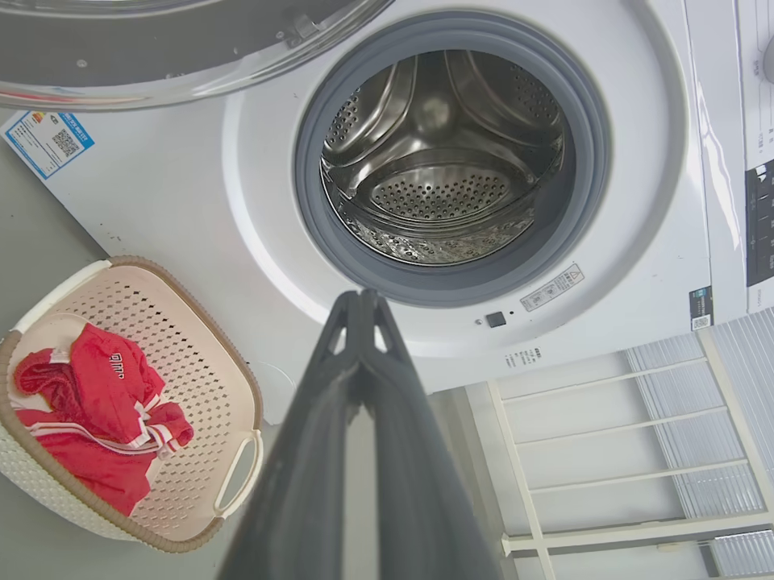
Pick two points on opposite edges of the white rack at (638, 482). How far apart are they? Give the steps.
Actual size ~ 98.1 cm
Edge pixels: (526, 510), (758, 453)
Size in pixels = sqrt((758 - 526)**2 + (510 - 453)**2) = 239 px
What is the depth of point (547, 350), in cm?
54.0
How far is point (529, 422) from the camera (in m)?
2.011
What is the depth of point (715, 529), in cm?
147.5
